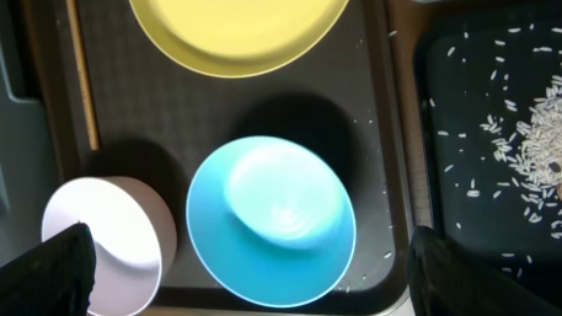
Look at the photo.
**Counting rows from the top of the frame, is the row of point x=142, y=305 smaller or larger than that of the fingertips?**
larger

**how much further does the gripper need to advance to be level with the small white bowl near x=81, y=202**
209 millimeters

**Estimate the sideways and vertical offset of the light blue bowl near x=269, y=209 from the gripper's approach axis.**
right by 18 millimeters, down by 129 millimeters

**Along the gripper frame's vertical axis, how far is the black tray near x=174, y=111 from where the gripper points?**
down by 67 millimeters

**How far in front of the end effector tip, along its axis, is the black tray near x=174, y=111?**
236 millimeters

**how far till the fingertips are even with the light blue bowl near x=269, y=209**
184 millimeters

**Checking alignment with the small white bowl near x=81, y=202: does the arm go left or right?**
left

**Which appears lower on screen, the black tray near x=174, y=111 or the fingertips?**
the fingertips

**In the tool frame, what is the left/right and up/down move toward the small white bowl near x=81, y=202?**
left by 144 millimeters, down by 141 millimeters

